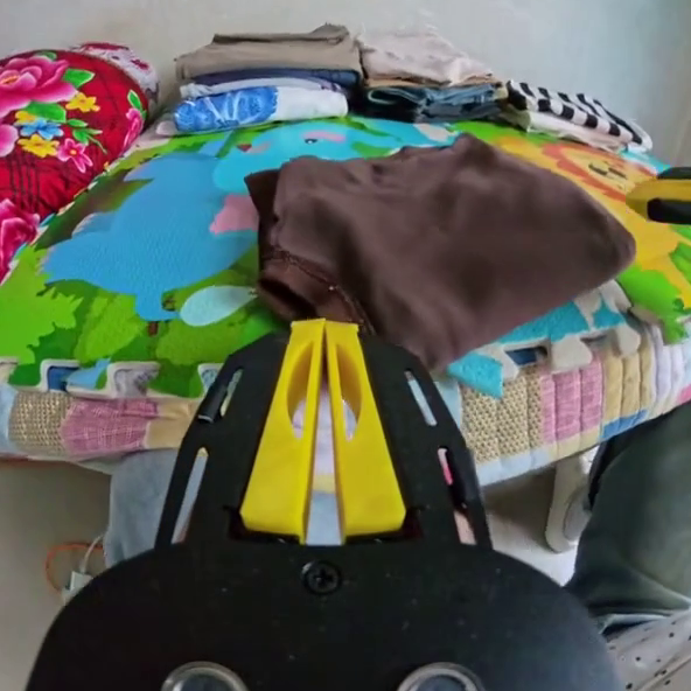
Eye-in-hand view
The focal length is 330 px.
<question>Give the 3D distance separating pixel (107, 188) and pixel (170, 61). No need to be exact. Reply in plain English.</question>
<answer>Just about 813 mm.</answer>
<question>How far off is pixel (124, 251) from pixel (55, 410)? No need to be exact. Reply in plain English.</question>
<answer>About 233 mm, straight-line.</answer>
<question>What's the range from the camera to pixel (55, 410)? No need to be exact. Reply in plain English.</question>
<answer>Roughly 241 mm.</answer>
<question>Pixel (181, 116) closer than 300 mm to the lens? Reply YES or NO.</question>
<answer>NO</answer>
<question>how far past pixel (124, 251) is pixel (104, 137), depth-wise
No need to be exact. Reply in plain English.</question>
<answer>I'd say 174 mm.</answer>
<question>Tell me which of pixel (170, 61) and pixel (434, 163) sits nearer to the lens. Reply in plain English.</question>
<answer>Pixel (434, 163), by the look of it.</answer>
